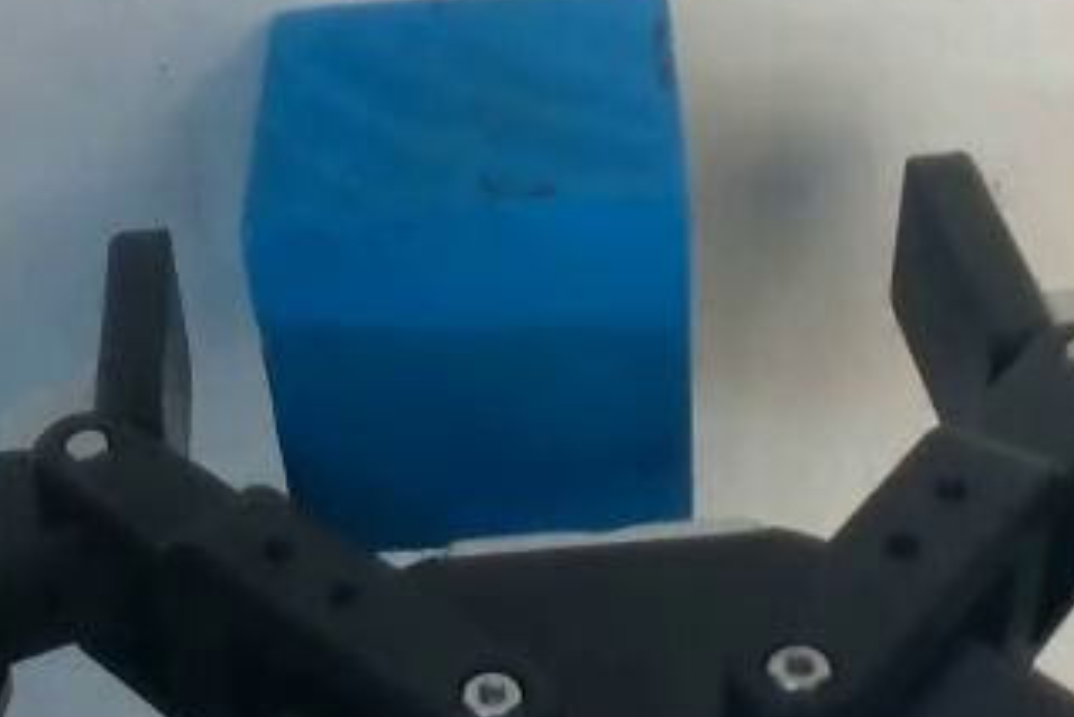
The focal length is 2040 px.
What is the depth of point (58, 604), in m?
0.182
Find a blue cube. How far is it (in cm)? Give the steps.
Location: (483, 244)
Opposite edges: (250, 290), (689, 248)
Apparent size = √((689 - 250)² + (290 - 248)²) = 441 px
Actual size ≈ 4.8 cm
Distance from the camera = focal length × actual size / apparent size = 2040 × 4.8 / 441 = 22.2 cm
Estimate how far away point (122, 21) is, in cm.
26.2
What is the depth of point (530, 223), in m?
0.218
